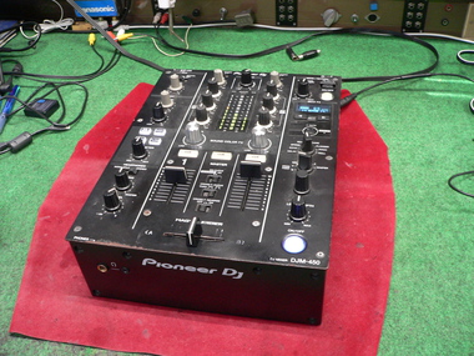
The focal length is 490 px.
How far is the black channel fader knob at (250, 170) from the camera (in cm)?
47.9
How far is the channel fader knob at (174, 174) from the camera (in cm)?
48.0
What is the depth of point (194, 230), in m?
0.417
